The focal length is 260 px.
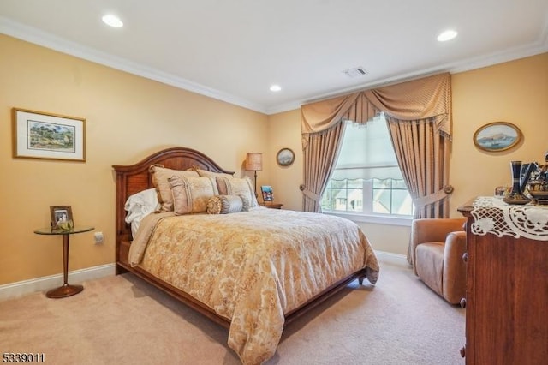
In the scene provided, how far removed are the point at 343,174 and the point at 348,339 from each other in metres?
2.74

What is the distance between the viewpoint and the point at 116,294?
2.55 meters

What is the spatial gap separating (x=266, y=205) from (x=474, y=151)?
2.88 meters

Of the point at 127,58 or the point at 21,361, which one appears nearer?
the point at 21,361

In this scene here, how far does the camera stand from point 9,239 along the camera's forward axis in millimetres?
2436

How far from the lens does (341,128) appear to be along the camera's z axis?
4.06m

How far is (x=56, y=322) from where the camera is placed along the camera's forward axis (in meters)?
2.03

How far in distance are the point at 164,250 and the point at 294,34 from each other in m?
2.40

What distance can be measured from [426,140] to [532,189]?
2291 millimetres

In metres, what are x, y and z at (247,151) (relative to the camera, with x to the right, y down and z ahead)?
(-0.49, -0.57, 4.72)

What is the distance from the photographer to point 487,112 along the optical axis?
300 cm

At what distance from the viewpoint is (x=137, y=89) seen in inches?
129

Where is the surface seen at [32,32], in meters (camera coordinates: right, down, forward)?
(-2.32, -1.44, 2.49)

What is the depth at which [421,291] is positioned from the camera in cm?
267

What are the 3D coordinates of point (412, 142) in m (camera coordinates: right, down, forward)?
(1.82, -0.52, 3.40)

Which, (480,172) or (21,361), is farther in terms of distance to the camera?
(480,172)

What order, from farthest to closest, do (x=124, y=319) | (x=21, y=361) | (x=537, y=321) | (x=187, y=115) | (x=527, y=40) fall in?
(x=187, y=115) > (x=527, y=40) > (x=124, y=319) > (x=21, y=361) > (x=537, y=321)

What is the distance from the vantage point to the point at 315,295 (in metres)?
2.05

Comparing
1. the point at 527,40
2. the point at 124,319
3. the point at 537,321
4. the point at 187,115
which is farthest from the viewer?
the point at 187,115

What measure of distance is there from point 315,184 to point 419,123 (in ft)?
5.65

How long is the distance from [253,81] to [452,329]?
139 inches

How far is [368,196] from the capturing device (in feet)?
13.0

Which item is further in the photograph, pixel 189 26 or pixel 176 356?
pixel 189 26
